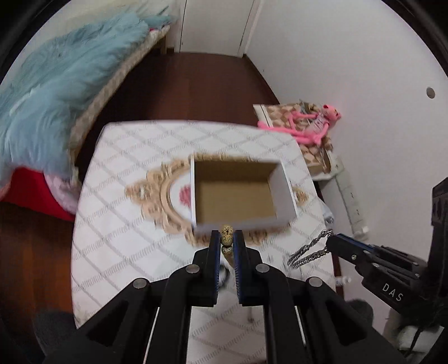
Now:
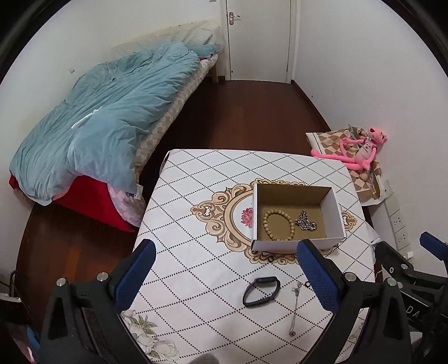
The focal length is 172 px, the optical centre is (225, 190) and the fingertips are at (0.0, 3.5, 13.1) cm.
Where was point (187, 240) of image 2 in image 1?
[122, 227]
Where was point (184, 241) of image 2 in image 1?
[120, 227]
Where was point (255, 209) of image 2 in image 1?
[193, 186]
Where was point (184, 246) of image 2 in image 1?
[119, 233]
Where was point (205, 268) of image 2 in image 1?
[144, 256]
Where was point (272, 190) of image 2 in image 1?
[212, 164]
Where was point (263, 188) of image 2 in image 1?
[201, 162]
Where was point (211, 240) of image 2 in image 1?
[148, 224]
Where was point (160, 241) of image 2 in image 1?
[95, 230]
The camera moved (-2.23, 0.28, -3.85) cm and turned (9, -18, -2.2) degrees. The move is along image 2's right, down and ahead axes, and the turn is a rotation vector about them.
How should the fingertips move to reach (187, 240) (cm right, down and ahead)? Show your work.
In image 1: (122, 227)
Lens distortion: too large to triangulate
Depth ≈ 34.6 cm
Right of the camera ≈ -8.1 cm
Down from the camera ≈ 10.7 cm
From the fingertips = (right, down, depth) - fingertips = (-8.1, 10.7, 34.6) - (0.0, 3.5, 13.1) = (-8.1, 7.2, 21.5) cm
Would closing now pinch that exact spot? no
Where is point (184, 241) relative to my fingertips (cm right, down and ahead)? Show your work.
In image 1: (120, 227)
Lens distortion: too large to triangulate
Depth ≈ 34.5 cm
Right of the camera ≈ -8.5 cm
Down from the camera ≈ 10.8 cm
From the fingertips = (right, down, depth) - fingertips = (-8.5, 10.8, 34.5) - (0.0, 3.5, 13.1) = (-8.5, 7.3, 21.4) cm
Would closing now pinch that exact spot? no
